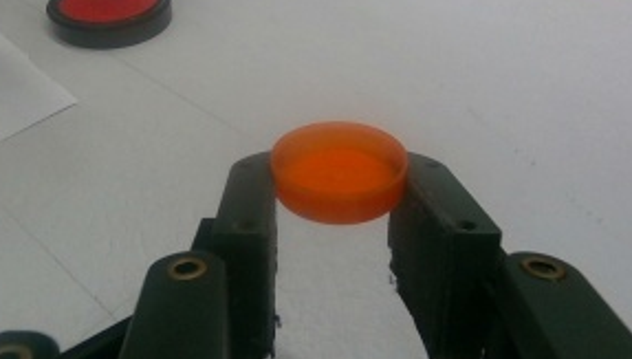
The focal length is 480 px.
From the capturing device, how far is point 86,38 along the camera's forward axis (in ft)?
0.811

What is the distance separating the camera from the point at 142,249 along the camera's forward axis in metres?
0.170

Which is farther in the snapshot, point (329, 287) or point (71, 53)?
point (71, 53)

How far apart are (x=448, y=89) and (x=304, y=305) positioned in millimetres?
143

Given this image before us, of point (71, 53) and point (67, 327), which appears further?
point (71, 53)

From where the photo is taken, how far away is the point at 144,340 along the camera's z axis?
0.054 m

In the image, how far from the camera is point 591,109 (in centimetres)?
24.5

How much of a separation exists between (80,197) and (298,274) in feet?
0.301

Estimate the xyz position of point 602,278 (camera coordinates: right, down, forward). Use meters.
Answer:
(0.102, 0.035, 0.177)

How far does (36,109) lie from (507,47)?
0.254 metres

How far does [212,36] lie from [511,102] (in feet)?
0.541

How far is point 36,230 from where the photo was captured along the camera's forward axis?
17.2 centimetres

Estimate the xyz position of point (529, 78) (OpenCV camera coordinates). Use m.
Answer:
(0.114, -0.054, 0.260)

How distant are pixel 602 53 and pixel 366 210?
0.857 feet

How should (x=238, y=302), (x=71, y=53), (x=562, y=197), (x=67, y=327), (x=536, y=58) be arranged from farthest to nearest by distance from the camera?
(x=536, y=58) → (x=71, y=53) → (x=562, y=197) → (x=67, y=327) → (x=238, y=302)

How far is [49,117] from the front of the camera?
0.699 feet

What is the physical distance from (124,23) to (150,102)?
0.057 metres

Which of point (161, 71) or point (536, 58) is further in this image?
point (536, 58)

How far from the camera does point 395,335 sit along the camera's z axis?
6.15 inches

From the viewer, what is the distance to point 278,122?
0.223 m

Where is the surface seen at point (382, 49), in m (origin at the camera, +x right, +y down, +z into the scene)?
(0.037, -0.073, 0.270)

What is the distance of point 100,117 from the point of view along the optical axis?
0.707 feet

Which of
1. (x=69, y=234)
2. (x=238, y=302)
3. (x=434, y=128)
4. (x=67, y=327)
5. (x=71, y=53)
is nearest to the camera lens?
(x=238, y=302)
